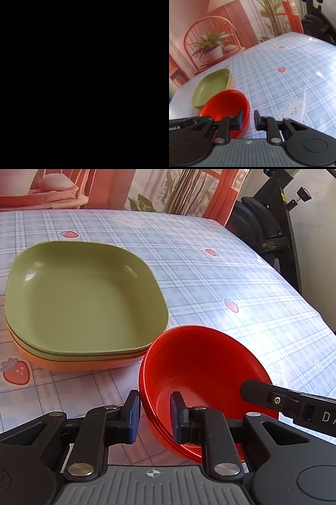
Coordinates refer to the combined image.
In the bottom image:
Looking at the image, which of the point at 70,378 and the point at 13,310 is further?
the point at 70,378

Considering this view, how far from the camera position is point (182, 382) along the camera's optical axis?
0.696 feet

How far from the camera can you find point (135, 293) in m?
0.26

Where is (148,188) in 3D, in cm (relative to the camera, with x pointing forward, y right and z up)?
(62.5, -5.1, 42.9)

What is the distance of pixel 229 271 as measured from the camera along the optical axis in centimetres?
44.0

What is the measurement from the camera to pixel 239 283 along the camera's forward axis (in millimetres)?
424

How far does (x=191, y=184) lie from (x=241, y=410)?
2.318ft

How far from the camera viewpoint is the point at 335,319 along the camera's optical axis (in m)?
0.91

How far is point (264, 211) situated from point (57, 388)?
0.91m

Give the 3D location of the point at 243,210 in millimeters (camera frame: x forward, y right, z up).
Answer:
(856, 302, 492)

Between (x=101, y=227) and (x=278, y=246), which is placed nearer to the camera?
(x=101, y=227)

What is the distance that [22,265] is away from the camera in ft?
0.67

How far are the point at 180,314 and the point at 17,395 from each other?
20.8 centimetres

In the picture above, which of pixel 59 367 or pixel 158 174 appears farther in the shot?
pixel 158 174

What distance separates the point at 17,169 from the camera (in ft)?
1.27

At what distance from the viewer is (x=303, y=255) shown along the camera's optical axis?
3.195ft

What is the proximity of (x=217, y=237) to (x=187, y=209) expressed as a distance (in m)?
0.27
